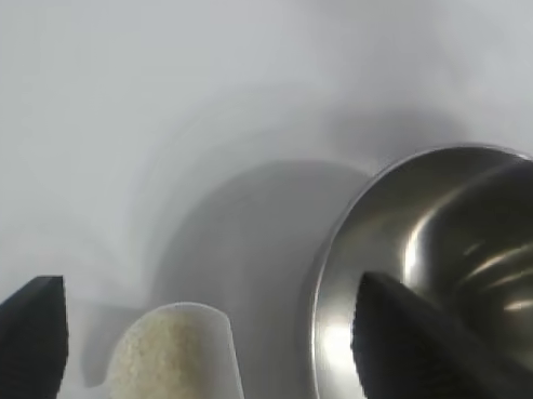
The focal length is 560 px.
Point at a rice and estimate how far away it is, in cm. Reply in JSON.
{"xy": [156, 370], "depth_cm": 31.1}
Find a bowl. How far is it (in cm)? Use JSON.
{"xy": [455, 221], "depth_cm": 37.5}
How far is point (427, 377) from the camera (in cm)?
8.9
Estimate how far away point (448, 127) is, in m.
0.424
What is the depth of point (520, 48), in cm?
46.4
